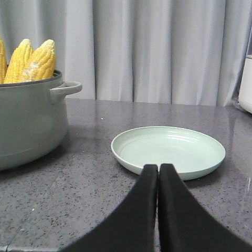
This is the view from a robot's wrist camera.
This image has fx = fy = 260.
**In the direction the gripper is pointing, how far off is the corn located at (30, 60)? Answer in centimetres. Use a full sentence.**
The forward offset of the corn located at (30, 60) from the gripper's fingertips along the tool axis is 35.2 centimetres.

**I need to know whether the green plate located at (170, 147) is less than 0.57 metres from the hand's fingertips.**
Yes.

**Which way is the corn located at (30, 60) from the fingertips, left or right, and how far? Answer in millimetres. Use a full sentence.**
The sideways correction needed to align the end effector with the corn located at (30, 60) is 218 millimetres left.

